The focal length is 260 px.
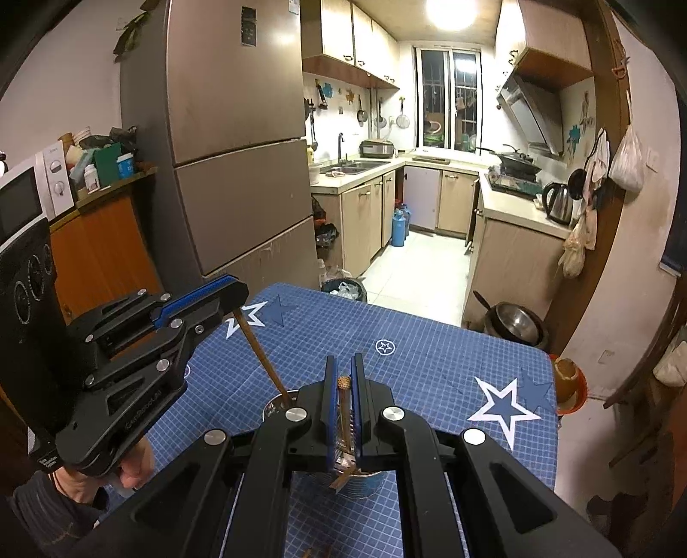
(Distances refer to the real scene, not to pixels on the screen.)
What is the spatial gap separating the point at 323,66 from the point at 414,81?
1449 millimetres

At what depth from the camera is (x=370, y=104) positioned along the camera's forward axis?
2495 millimetres

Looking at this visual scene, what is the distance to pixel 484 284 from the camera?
4.310 ft

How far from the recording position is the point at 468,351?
502 millimetres

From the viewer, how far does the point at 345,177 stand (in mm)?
1642

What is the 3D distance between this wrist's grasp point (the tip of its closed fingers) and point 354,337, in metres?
0.44

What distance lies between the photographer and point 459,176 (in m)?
2.24

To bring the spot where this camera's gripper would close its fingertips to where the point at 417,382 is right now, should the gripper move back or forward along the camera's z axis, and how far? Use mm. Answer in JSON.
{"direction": "forward", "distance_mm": 325}

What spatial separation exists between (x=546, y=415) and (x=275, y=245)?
0.97 m

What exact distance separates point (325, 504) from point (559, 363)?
1.16 m

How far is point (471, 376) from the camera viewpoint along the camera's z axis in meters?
0.45

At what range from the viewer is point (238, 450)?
0.217ft

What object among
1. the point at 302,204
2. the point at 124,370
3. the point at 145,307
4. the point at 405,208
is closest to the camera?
the point at 124,370

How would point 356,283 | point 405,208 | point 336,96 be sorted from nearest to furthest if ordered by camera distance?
point 356,283
point 336,96
point 405,208

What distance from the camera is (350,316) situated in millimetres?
620

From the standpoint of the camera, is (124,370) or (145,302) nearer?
(124,370)

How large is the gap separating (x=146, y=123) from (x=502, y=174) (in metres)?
1.93

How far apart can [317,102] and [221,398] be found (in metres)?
2.24

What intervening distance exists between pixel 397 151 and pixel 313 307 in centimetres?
279.8

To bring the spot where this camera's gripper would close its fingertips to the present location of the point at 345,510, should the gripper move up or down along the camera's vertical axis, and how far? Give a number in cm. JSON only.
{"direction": "down", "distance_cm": 26.3}

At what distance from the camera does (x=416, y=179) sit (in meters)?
2.48

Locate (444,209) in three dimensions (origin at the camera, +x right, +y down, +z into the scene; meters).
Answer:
(1.065, -0.872, 2.514)

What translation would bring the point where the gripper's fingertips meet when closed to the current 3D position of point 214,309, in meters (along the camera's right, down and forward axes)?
(-0.072, -0.027, 0.005)

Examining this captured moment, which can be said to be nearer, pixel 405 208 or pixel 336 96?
pixel 336 96

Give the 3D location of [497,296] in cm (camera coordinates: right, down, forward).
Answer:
(87.6, 2.0, 130.8)

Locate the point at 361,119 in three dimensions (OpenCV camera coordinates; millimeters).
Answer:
(211, -1907, 2447)

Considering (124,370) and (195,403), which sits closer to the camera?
(124,370)
